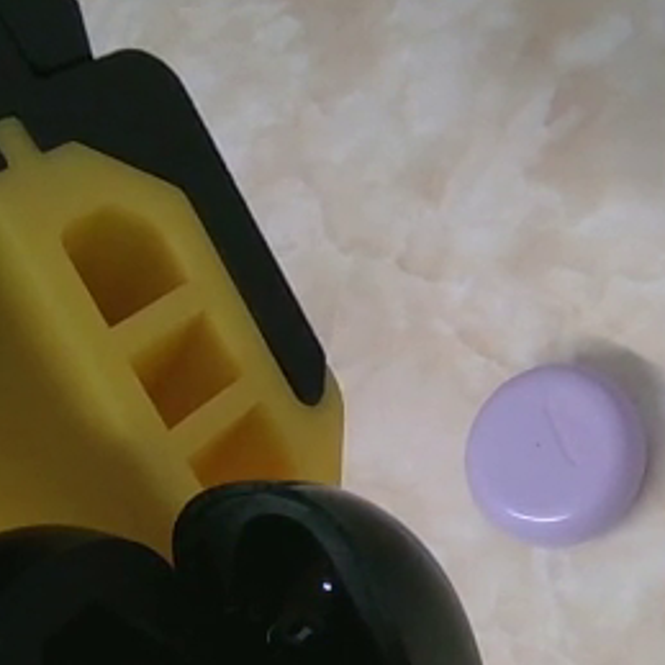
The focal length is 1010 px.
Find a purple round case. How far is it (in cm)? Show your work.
Position in the image: (558, 453)
Opposite edges: (466, 455), (648, 455)
Apparent span = 648 - 466 = 182 px
Physical span ≈ 4.9 cm
Distance from the camera = focal length · physical span / apparent span = 1010 · 4.9 / 182 = 27.2 cm
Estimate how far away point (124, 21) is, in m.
0.433
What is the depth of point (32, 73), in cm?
9.2
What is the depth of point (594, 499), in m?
0.255
